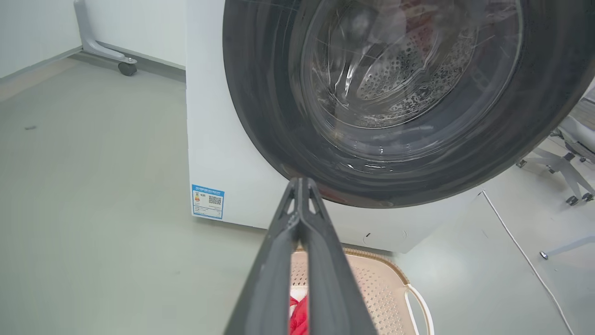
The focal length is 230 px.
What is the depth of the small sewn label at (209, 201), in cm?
51.9
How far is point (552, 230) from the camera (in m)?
1.172
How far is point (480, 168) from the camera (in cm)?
38.8
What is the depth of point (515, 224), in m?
1.076
